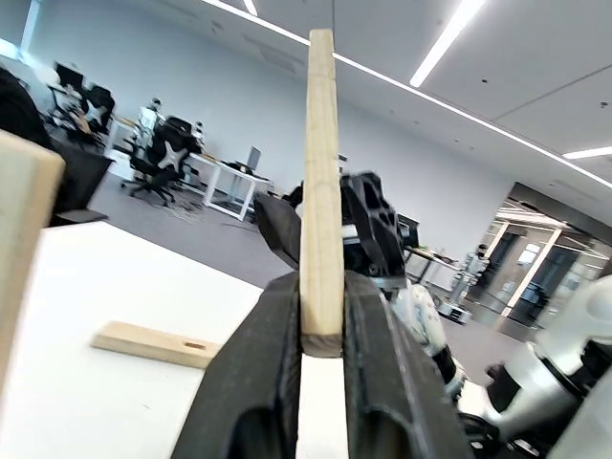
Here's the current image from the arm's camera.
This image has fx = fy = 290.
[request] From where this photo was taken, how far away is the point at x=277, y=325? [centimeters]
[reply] 6.7 cm
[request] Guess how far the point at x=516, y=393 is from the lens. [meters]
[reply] 0.310 m
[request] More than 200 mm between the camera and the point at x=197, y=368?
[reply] yes
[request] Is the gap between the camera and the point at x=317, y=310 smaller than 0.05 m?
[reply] no
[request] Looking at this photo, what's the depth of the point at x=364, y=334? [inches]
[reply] 2.5 in
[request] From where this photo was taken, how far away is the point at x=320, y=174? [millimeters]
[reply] 104 mm
